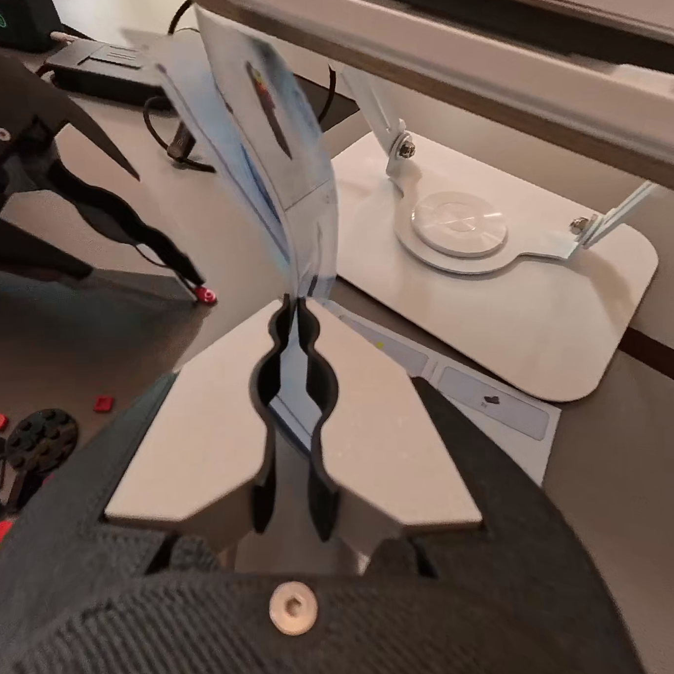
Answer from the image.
Input: From the camera's point of view, which is nearer: pixel [403, 386] or pixel [660, 377]?
Output: pixel [403, 386]
Input: how far is pixel [301, 424] from pixel [368, 179] in real life
Report lengths in inches. Number only.
Output: 7.9
Input: how far away is pixel [635, 296] from pixel [169, 217]
Report lengths in inches. Number only.
Output: 12.0
Input: How far away does pixel [169, 217] sit from the point where this was shot? Report lengths in inches. Number only.
Output: 10.6
Input: Using depth, how far is pixel [403, 386] from pixel [660, 377]? Report lengths in inches. Number only.
Output: 8.4
